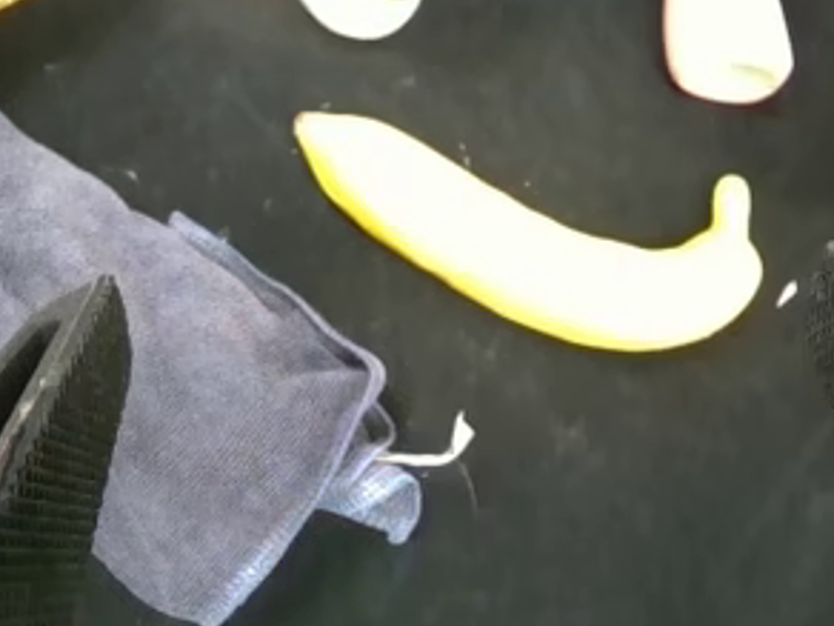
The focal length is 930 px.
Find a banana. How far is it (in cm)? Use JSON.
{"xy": [604, 295], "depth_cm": 31.3}
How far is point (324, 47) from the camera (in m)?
0.357
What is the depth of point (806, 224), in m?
0.397
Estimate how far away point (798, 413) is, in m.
0.356
